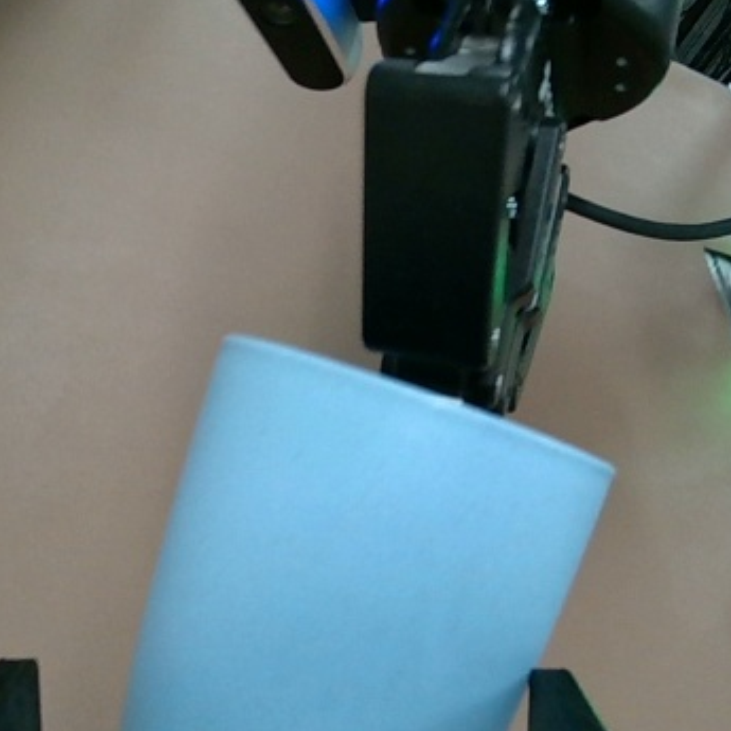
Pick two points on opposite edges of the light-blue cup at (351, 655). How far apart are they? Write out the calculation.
Physical size: about 7.9 cm
Edge pixels: (150, 591), (516, 709)
Apparent size = sqrt((516 - 150)^2 + (709 - 591)^2) = 385 px
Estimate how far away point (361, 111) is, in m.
0.90
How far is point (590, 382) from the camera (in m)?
0.74
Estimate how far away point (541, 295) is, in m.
0.25
